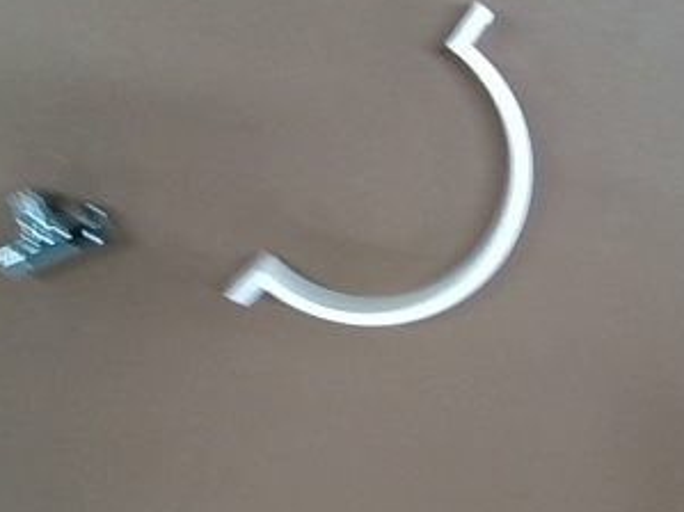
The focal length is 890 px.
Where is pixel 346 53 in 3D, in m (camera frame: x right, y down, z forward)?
(0.003, -0.101, 0.447)

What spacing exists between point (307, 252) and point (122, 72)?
132mm

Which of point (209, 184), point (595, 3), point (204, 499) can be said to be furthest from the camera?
point (204, 499)

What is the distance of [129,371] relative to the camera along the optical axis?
1.640ft

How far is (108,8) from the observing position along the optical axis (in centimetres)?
44.9

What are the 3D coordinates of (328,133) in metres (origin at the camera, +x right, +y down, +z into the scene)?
(-0.007, -0.063, 0.458)

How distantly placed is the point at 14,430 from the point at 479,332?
27.0cm

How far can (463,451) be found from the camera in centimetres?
50.1

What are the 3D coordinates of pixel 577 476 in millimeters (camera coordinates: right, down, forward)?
(136, 127, 500)

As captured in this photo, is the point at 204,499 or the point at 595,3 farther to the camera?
the point at 204,499

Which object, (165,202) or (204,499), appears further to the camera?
(204,499)

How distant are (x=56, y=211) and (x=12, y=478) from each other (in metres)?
0.165

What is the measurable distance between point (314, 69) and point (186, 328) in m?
0.157

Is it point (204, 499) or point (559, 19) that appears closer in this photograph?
point (559, 19)

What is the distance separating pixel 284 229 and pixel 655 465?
24.9 centimetres

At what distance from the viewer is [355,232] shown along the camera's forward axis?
1.543 ft

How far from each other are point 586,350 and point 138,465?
26.3cm

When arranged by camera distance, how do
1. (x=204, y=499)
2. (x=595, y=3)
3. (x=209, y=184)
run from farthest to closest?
(x=204, y=499)
(x=209, y=184)
(x=595, y=3)

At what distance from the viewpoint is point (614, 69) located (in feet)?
1.444

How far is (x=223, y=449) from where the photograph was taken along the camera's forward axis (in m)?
0.509

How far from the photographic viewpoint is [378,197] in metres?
0.465

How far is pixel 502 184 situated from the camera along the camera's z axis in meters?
0.458

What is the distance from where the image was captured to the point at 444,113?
45.1 cm
